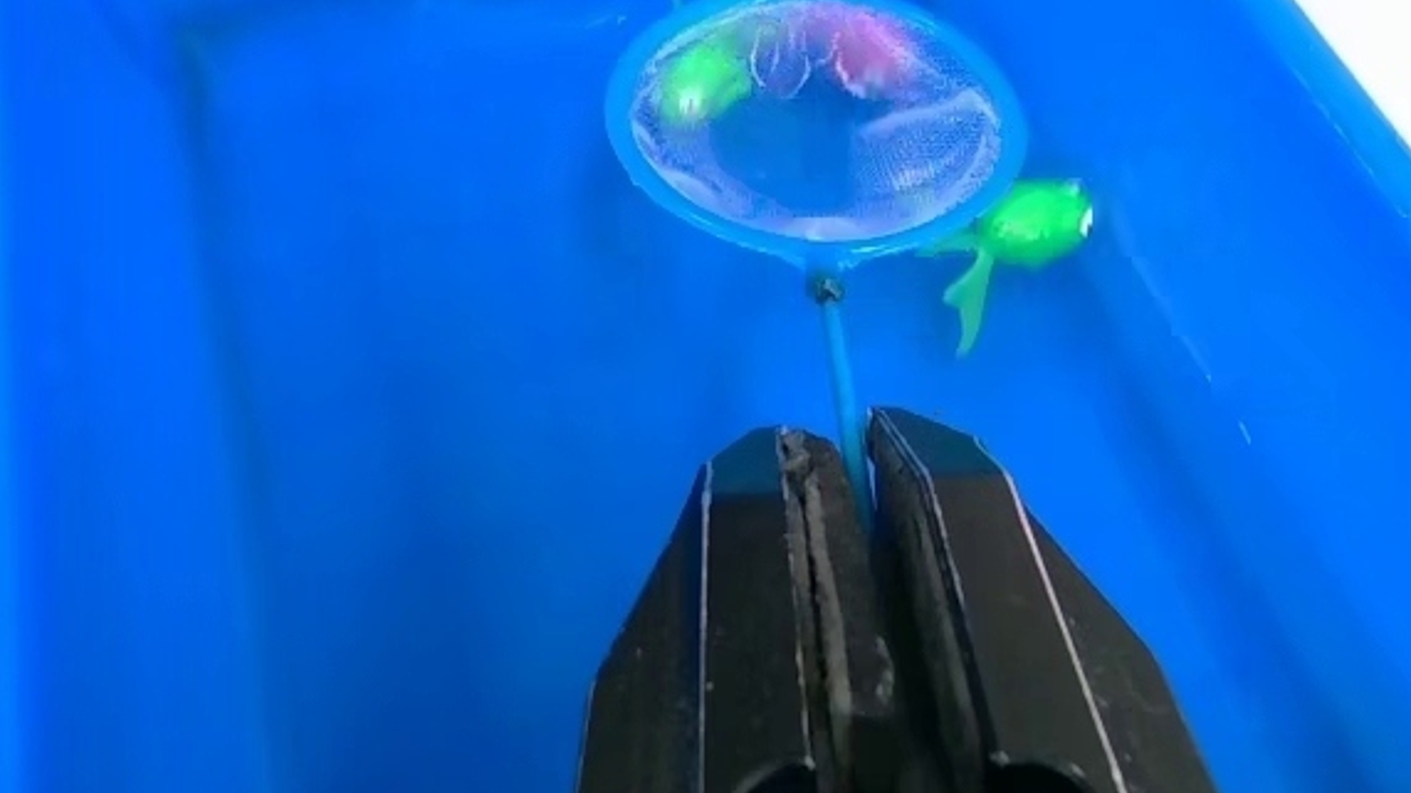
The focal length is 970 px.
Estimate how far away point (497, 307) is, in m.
0.175
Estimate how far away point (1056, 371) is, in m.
0.177
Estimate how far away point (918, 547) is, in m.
0.070
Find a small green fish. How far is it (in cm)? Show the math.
Pixel: (707, 77)
Endpoints: (682, 53), (719, 111)
Span in pixels = sqrt((719 - 682)^2 + (111 - 53)^2) = 69 px
Real span: about 1.2 cm
Depth = focal length * real span / span in pixels = 970 * 1.2 / 69 = 16.9 cm
